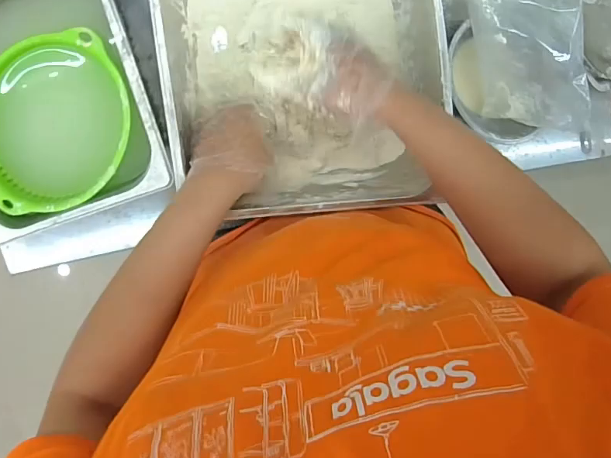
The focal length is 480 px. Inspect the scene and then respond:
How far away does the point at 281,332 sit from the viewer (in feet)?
1.015

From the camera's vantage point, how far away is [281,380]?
0.269m

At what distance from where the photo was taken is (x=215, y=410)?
254 millimetres

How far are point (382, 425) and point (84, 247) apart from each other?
0.607 meters

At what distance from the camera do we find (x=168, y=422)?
0.254 metres

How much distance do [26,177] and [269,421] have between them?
1.660ft

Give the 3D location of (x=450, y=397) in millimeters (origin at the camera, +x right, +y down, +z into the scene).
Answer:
(72, 78, 211)

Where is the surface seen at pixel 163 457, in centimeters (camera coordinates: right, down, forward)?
(-7.4, 12.6, 23.0)

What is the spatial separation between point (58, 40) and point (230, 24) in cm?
23.2

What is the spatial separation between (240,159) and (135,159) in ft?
0.445

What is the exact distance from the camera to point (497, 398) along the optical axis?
204 millimetres

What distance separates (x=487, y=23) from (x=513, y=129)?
178 mm

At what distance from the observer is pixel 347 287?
34.2 cm

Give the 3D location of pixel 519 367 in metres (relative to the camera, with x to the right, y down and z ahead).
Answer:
(0.112, 0.067, 0.218)

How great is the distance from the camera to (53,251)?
0.672 metres

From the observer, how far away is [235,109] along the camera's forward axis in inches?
21.07

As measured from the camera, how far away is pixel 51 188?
1.901 feet

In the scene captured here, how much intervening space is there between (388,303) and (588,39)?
582 mm
